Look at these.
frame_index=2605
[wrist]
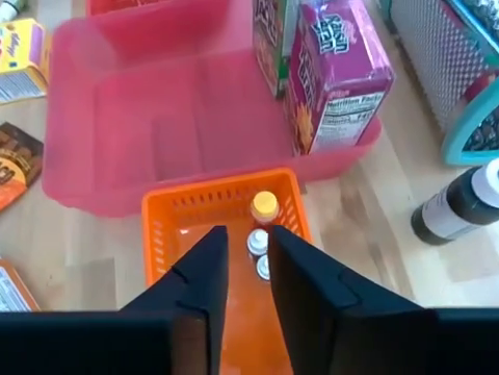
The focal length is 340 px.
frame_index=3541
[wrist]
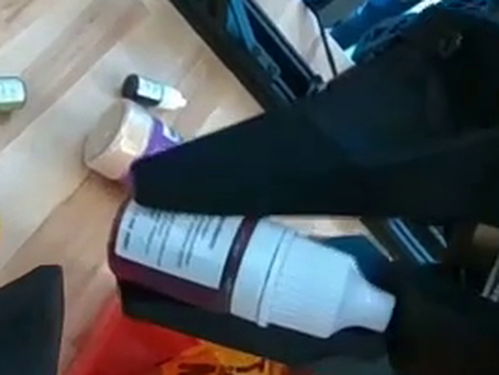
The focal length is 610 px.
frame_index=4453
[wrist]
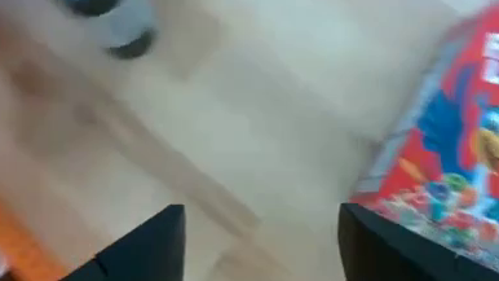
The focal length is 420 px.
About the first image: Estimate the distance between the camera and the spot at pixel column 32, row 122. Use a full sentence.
The distance between the lens and the spot at pixel column 32, row 122 is 33.6 centimetres.

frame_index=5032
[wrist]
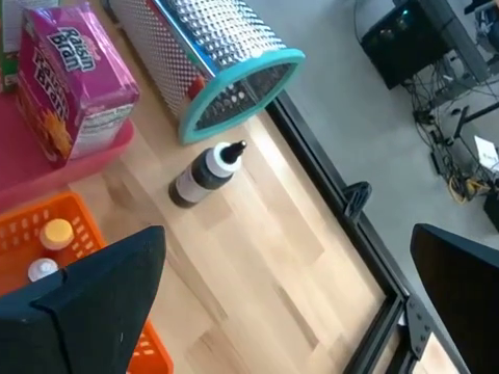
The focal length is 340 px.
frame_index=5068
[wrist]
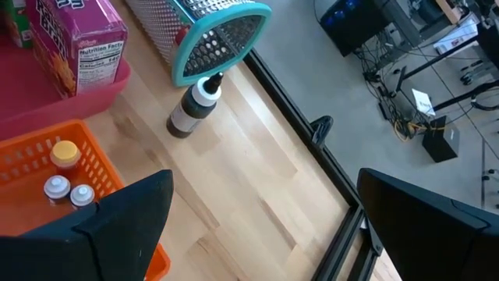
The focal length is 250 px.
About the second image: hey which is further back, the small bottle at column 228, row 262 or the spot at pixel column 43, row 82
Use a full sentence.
From the camera's viewpoint, the farther of the small bottle at column 228, row 262 and the spot at pixel column 43, row 82 is the spot at pixel column 43, row 82.

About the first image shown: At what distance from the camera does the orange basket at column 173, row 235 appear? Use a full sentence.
The orange basket at column 173, row 235 sits 28.0 centimetres from the camera.

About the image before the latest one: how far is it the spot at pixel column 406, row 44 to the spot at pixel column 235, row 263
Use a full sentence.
The distance from the spot at pixel column 406, row 44 to the spot at pixel column 235, row 263 is 256.7 centimetres.

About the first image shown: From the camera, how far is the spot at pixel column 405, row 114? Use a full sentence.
Relative to the camera, the spot at pixel column 405, row 114 sits at a depth of 33.4 centimetres.

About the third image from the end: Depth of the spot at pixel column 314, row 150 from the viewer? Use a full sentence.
Along the camera's viewing axis, the spot at pixel column 314, row 150 is 23.6 centimetres out.

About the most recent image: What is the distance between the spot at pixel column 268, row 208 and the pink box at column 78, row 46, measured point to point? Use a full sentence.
From the spot at pixel column 268, row 208 to the pink box at column 78, row 46 it is 28.3 centimetres.

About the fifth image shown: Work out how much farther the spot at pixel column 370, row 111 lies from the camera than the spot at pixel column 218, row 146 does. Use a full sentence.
The additional distance from the camera to the spot at pixel column 370, row 111, beyond the spot at pixel column 218, row 146, is 212.9 centimetres.

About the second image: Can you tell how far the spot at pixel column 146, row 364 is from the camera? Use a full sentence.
The spot at pixel column 146, row 364 appears at a camera distance of 33.7 centimetres.

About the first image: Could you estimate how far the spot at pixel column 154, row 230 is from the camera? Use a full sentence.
The spot at pixel column 154, row 230 has a depth from the camera of 24.2 centimetres.

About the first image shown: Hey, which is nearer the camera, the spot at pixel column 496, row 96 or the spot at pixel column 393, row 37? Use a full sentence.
Measured from the camera, the closer of the spot at pixel column 496, row 96 and the spot at pixel column 393, row 37 is the spot at pixel column 496, row 96.

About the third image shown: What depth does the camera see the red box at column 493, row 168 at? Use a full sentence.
The red box at column 493, row 168 lies at roughly 19.2 centimetres from the camera.

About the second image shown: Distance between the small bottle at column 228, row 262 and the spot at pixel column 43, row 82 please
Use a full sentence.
The vector from the small bottle at column 228, row 262 to the spot at pixel column 43, row 82 has a length of 30.3 centimetres.

